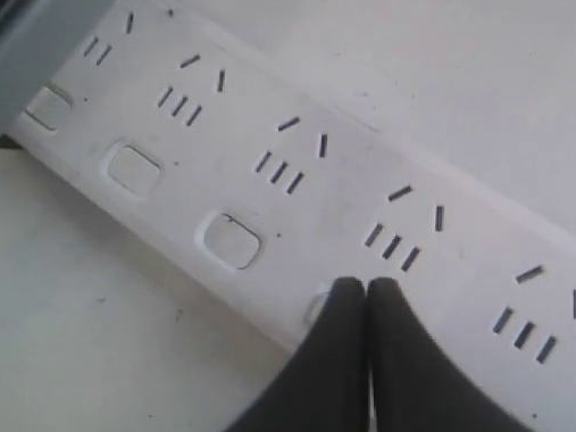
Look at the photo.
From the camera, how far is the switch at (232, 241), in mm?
About 165 mm from the camera.
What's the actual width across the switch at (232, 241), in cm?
The switch at (232, 241): about 1.1 cm.
